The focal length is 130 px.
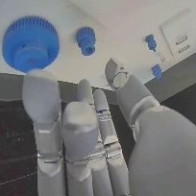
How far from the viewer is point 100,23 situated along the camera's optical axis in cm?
13.7

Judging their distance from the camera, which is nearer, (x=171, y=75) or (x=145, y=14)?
(x=145, y=14)

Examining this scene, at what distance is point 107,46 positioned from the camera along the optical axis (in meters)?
0.186

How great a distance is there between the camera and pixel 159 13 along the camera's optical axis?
0.149 m

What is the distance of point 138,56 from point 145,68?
0.199 feet

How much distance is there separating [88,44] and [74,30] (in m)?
0.022

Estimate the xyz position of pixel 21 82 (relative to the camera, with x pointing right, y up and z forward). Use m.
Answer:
(-0.114, 0.021, 0.181)

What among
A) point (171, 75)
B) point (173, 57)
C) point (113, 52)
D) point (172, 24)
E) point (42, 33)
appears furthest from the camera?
point (171, 75)

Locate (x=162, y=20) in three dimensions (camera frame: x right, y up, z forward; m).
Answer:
(0.086, 0.093, 0.160)

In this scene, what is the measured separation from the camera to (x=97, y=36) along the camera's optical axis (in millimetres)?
164

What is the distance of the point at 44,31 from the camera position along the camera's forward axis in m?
0.121

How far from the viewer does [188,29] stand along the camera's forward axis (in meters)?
0.172

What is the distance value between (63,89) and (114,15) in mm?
158

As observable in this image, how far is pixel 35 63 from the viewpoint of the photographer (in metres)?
0.136

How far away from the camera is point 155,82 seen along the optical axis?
1.268 ft

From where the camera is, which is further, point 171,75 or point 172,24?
point 171,75

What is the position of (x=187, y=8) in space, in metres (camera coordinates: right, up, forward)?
(0.117, 0.109, 0.139)

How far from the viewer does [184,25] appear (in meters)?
0.163

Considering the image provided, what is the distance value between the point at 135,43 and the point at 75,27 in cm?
9.9

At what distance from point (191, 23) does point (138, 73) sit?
0.150m

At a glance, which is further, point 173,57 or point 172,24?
point 173,57

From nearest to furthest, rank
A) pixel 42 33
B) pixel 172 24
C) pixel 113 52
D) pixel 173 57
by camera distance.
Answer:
pixel 42 33
pixel 172 24
pixel 113 52
pixel 173 57

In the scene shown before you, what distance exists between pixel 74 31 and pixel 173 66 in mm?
281
